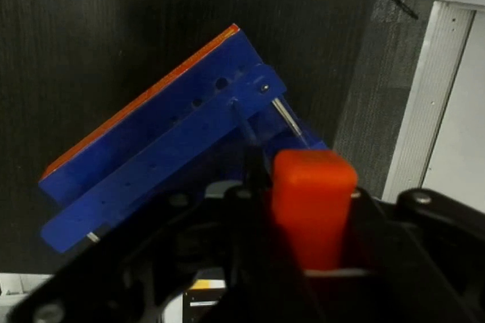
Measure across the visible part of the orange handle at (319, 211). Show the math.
Actual size ≈ 2.1 cm
Opposite edges: (271, 209), (349, 213)
Apparent size = √((349 − 271)² + (213 − 209)²) = 78 px
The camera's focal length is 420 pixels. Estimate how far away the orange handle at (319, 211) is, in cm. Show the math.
Depth = focal length × actual size ÷ apparent size = 420 × 2.1 ÷ 78 = 11.3 cm
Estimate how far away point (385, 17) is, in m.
1.154
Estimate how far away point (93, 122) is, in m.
0.307
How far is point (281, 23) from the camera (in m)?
0.284
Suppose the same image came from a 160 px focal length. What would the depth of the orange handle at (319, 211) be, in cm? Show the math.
Depth = focal length × actual size ÷ apparent size = 160 × 2.1 ÷ 78 = 4.3 cm
